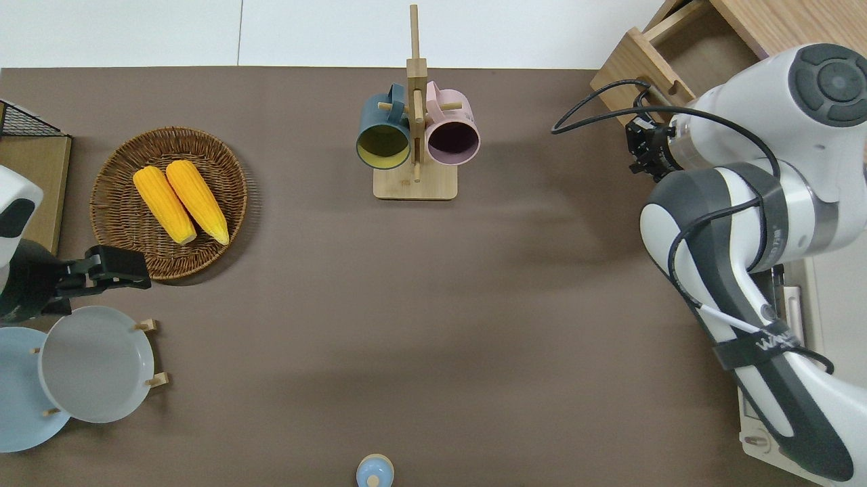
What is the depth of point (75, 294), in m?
0.441
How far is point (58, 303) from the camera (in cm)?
50.6
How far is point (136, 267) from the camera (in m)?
0.472
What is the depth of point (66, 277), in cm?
41.6
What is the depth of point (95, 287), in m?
0.452
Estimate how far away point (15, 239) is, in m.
0.351
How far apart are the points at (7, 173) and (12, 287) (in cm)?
8.8
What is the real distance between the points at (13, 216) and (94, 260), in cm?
8.9
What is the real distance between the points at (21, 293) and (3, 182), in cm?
9.2
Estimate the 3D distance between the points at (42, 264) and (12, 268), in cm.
2.7
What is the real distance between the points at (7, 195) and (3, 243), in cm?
3.5
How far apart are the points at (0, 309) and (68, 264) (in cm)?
6.9
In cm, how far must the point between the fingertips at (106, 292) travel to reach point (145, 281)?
5.4
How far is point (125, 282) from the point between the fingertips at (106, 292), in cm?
7.3
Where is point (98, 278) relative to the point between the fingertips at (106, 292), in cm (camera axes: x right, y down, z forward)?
3.6, -2.0, -6.2
